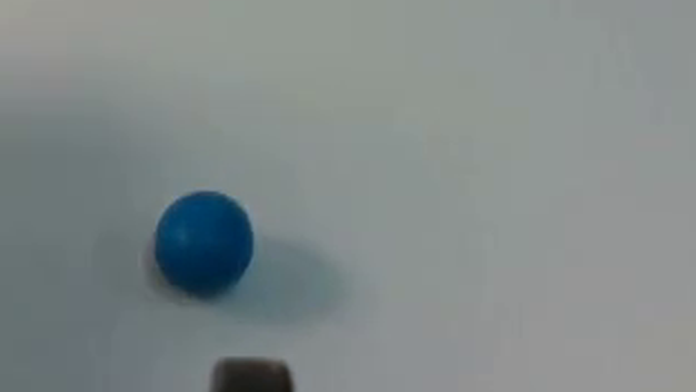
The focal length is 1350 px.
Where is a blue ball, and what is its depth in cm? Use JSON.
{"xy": [201, 232], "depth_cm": 56.7}
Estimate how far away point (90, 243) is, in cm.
60.6
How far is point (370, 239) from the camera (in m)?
0.620
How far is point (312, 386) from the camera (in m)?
0.567
